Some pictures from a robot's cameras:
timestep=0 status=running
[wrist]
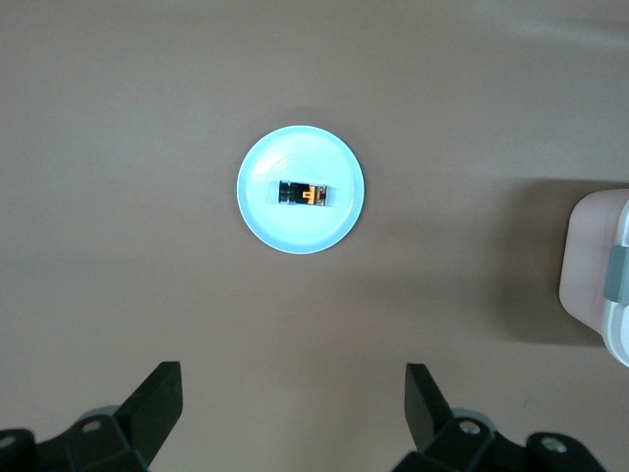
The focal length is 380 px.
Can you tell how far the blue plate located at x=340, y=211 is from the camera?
57.0 centimeters.

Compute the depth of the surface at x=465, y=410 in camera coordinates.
61.5 centimeters.

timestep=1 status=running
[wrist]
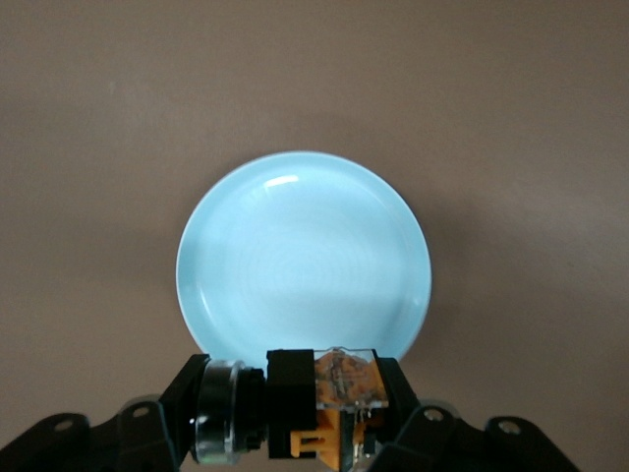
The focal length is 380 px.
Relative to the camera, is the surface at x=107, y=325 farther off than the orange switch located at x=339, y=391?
Yes.

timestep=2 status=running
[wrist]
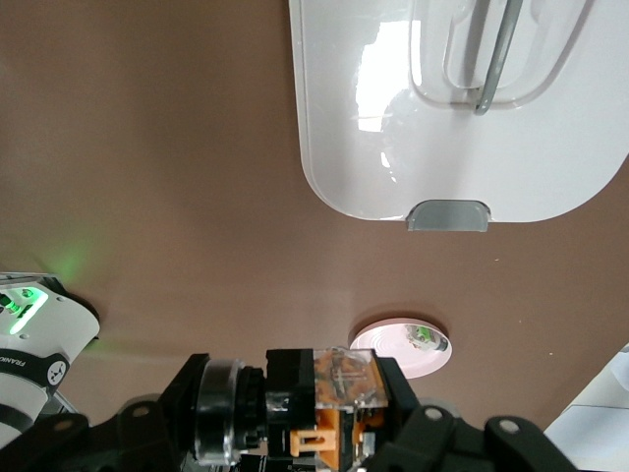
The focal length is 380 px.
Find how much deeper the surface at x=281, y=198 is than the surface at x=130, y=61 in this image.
10.7 centimeters.

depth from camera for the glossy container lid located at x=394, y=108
25.6 centimeters.

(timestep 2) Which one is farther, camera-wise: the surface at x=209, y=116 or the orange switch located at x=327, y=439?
The surface at x=209, y=116.

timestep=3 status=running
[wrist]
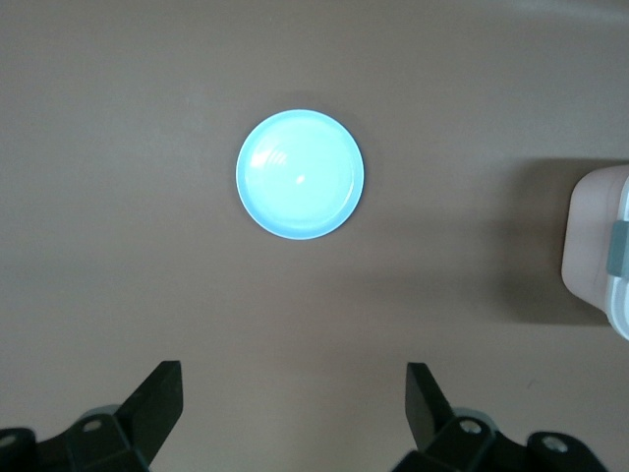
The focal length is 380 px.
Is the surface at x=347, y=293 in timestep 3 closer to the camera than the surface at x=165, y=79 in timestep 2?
No.

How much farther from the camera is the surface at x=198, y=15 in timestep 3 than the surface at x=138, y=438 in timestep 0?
42.0 centimeters.

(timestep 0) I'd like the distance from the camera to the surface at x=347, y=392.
61.5 centimeters.

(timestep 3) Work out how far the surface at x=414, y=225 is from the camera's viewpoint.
57.9 centimeters.

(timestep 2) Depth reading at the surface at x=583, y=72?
23.5 centimeters.

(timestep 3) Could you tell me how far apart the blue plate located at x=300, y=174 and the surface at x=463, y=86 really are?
26.8 centimeters.

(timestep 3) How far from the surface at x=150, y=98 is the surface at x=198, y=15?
13.6 centimeters.

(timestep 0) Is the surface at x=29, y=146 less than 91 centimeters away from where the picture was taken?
Yes.

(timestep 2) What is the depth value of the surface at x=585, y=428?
91.8 centimeters.

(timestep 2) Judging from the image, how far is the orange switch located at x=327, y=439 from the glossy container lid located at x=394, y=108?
20.9 centimeters.

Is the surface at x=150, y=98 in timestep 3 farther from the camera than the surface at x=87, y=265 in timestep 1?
Yes.

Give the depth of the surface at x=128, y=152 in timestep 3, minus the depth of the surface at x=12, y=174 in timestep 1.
28.0 centimeters.

